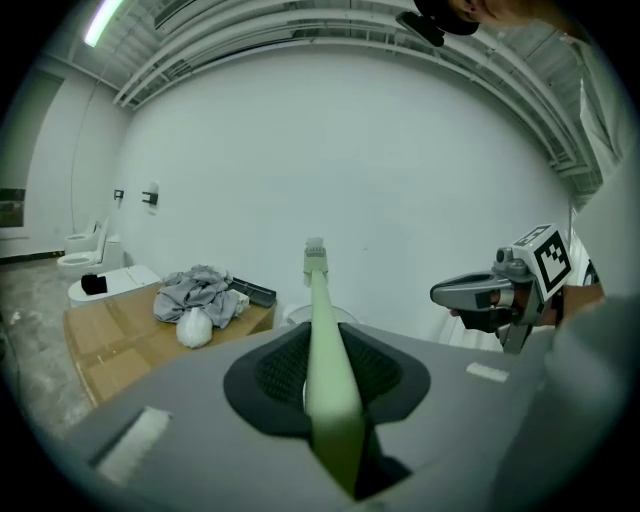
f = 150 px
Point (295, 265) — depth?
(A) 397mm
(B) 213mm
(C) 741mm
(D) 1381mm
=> C
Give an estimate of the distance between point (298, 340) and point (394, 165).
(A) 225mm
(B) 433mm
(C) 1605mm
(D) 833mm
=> D
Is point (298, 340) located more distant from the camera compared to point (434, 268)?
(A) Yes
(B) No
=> B
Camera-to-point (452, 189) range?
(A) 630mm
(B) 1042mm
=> A
